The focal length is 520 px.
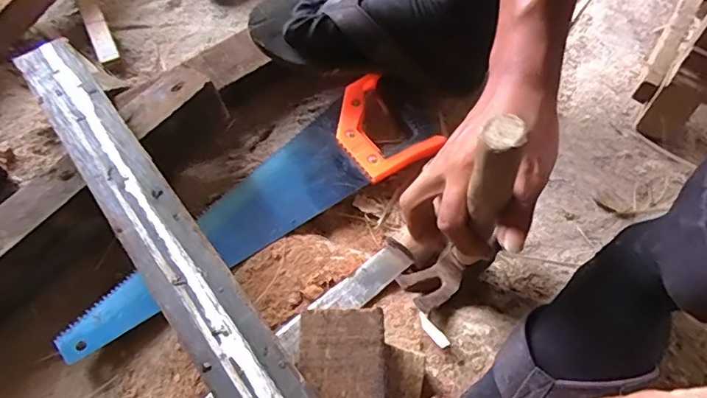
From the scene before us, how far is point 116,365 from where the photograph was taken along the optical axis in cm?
42.1

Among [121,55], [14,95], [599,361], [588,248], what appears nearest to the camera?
[599,361]

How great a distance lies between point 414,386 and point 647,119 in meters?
0.398

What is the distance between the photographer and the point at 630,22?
659 millimetres

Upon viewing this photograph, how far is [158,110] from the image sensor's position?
18.54 inches

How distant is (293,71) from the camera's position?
585 mm

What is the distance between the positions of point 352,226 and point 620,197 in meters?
0.277

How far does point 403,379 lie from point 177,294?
0.172 m

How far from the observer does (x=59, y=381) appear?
41.4cm

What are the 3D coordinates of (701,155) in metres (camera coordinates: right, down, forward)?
(0.378, -0.047, 0.560)

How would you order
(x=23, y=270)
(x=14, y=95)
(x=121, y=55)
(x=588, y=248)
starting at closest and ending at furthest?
(x=23, y=270), (x=588, y=248), (x=14, y=95), (x=121, y=55)

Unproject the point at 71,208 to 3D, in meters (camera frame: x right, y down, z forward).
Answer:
(-0.238, 0.008, 0.434)

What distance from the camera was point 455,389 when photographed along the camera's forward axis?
1.339ft

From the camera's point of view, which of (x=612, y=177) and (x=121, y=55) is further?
(x=121, y=55)

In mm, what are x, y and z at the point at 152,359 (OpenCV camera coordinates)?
(-166, 132, 426)

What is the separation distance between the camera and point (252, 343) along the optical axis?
0.328 metres

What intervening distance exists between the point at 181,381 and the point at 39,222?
17.3cm

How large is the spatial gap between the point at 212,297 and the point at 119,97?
0.308 m

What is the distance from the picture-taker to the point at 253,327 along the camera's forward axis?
1.092ft

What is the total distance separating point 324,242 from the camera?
0.490 metres

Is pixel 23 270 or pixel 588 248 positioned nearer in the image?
pixel 23 270

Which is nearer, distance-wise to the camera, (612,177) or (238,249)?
(238,249)

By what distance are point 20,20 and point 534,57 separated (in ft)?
1.930
